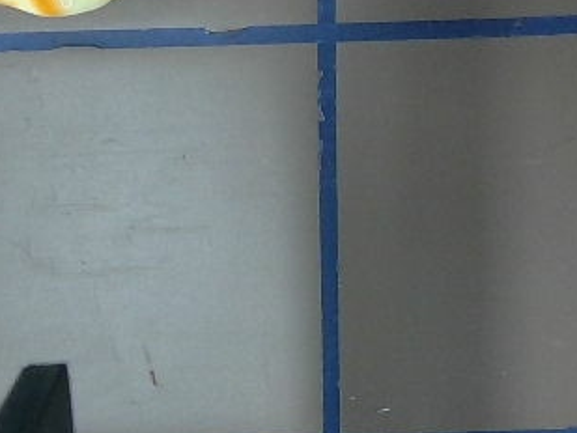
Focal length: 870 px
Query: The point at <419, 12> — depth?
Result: 455 millimetres
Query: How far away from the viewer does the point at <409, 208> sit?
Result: 486 millimetres
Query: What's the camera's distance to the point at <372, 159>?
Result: 477 millimetres
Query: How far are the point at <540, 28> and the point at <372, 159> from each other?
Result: 112 millimetres
